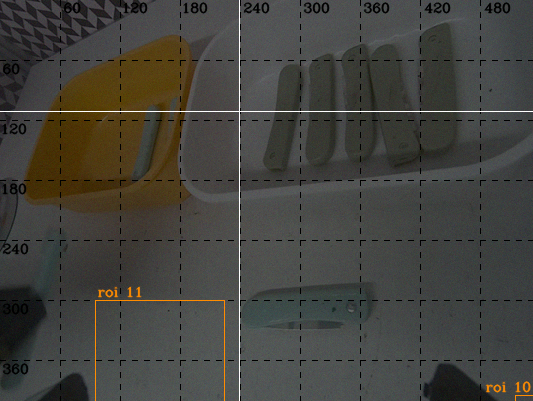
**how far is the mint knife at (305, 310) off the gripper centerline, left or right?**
From here, 48 millimeters right.

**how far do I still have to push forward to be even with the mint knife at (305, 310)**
Approximately 120 millimeters.

